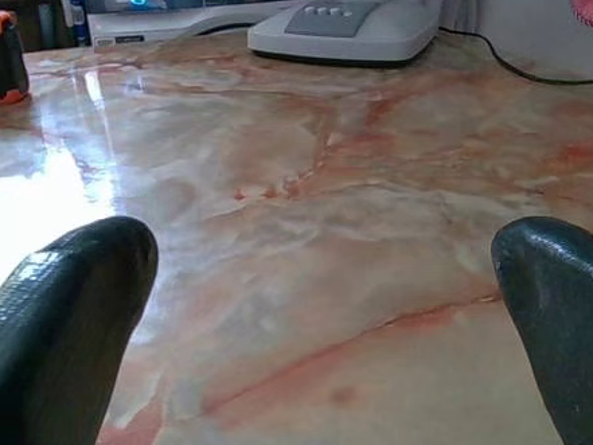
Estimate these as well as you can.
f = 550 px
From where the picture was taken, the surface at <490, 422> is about 227 millimetres away.
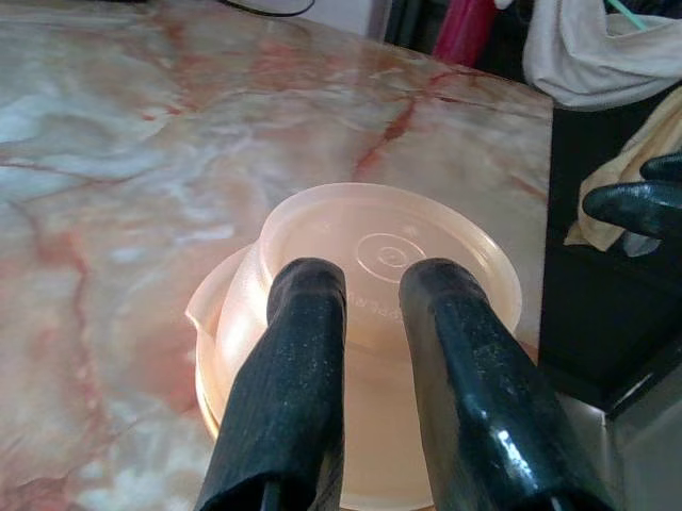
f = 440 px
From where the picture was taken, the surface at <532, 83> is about 622 millimetres away.
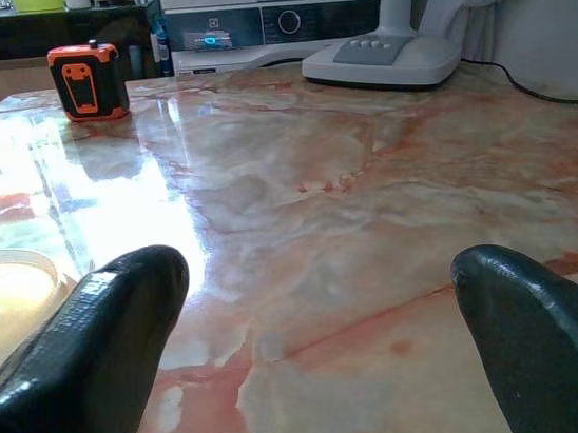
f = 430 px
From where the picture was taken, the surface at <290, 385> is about 202 millimetres away.
